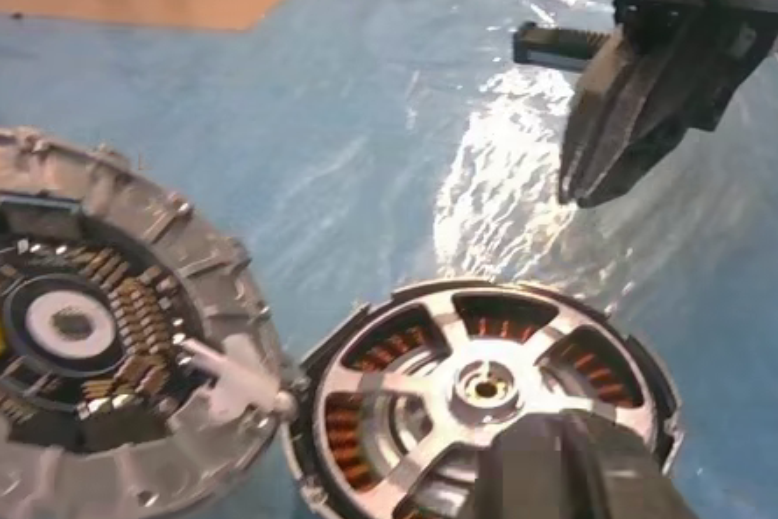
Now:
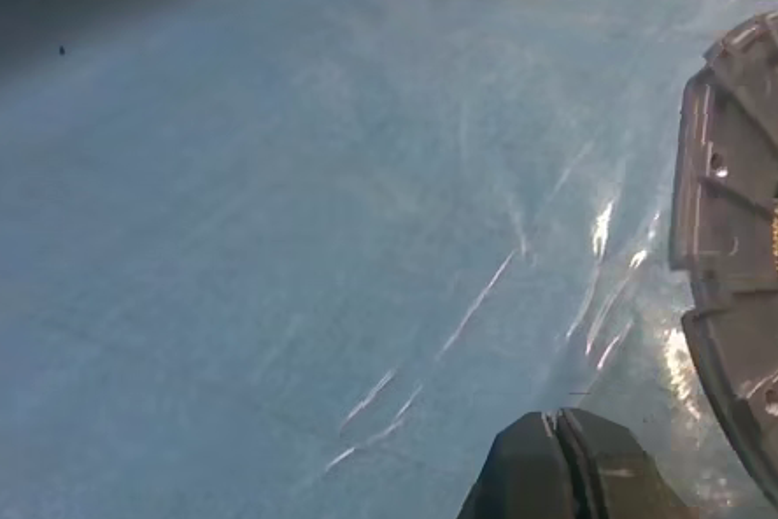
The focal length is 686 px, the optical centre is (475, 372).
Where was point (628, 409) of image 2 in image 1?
hidden
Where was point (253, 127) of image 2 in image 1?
out of view
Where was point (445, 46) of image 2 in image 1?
[8, 123]
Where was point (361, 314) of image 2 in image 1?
out of view
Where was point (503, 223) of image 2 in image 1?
hidden
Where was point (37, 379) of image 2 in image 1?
out of view
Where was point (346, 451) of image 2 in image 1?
out of view
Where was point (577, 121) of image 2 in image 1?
hidden
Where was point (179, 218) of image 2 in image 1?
out of view
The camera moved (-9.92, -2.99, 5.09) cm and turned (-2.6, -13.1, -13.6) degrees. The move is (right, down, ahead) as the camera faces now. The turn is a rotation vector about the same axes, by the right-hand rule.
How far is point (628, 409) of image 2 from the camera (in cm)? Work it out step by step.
Same point in image 1: hidden, so can't triangulate
Estimated depth: about 17.0 cm
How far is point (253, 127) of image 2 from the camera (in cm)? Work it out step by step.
Same point in image 1: out of view, so can't triangulate
Estimated depth: about 25.6 cm
